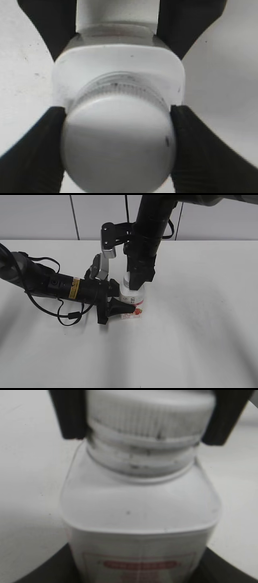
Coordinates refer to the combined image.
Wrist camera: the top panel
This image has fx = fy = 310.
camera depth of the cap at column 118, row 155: 4.1 in
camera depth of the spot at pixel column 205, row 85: 9.1 in
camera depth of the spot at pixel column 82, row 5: 8.4 in
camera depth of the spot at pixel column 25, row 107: 9.1 in
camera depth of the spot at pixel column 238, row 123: 9.4 in
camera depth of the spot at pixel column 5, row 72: 8.8 in
